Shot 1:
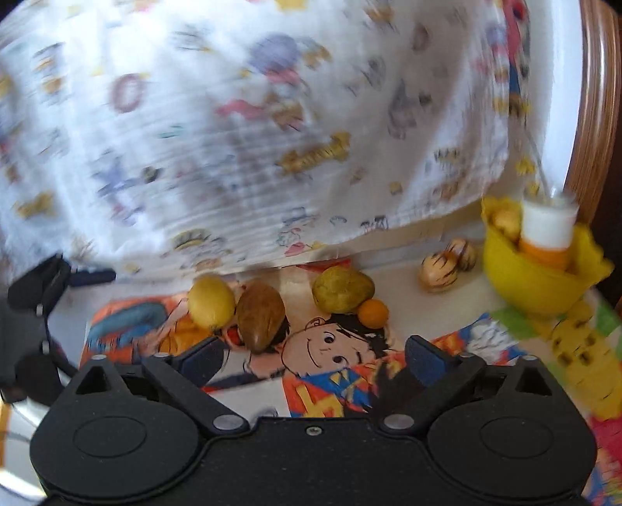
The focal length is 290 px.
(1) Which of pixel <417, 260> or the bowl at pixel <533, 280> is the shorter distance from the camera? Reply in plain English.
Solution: Of pixel <417, 260> and the bowl at pixel <533, 280>, the lower depth value goes to the bowl at pixel <533, 280>.
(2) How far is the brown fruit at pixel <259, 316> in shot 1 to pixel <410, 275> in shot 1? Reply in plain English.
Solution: The estimated distance from pixel <410, 275> in shot 1 to the brown fruit at pixel <259, 316> in shot 1 is 8.6 inches.
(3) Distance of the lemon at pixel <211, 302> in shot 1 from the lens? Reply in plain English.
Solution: The distance between the camera and the lemon at pixel <211, 302> in shot 1 comes out to 11.6 inches.
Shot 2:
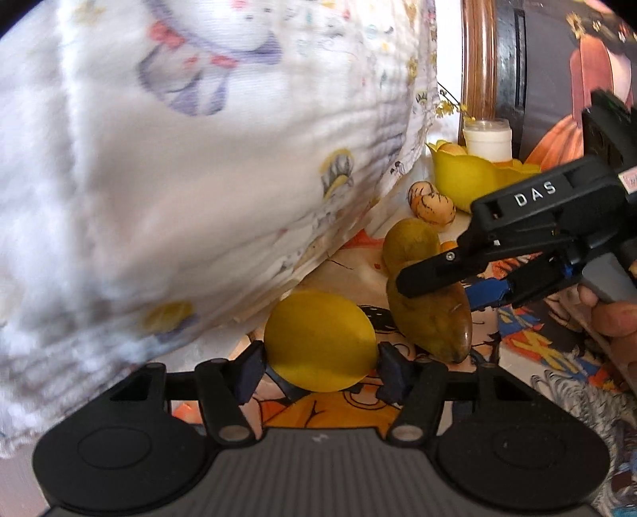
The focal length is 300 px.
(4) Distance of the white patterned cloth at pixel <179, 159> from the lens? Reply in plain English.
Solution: In camera coordinates, the white patterned cloth at pixel <179, 159> has a depth of 2.0 inches.
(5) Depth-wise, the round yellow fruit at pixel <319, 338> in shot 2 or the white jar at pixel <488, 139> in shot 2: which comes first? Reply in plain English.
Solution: Between the round yellow fruit at pixel <319, 338> in shot 2 and the white jar at pixel <488, 139> in shot 2, the one more in the foreground is the round yellow fruit.
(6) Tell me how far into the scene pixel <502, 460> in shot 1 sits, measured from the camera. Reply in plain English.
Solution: The image puts pixel <502, 460> in shot 1 at a depth of 1.5 inches.
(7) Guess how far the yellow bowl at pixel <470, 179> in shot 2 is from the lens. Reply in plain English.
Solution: The estimated depth of the yellow bowl at pixel <470, 179> in shot 2 from the camera is 14.8 inches.
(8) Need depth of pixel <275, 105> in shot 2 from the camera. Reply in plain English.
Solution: The distance from the camera to pixel <275, 105> in shot 2 is 2.6 inches.
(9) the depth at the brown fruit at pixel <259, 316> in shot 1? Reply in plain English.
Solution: The depth of the brown fruit at pixel <259, 316> in shot 1 is 11.1 inches.
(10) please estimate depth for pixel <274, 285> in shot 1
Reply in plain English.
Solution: The camera depth at pixel <274, 285> in shot 1 is 14.2 inches.
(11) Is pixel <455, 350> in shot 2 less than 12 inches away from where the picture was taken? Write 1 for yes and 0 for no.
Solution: 1
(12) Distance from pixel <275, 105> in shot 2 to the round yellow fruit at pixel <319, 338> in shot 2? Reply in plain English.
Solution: The distance separating the round yellow fruit at pixel <319, 338> in shot 2 and pixel <275, 105> in shot 2 is roughly 3.8 inches.
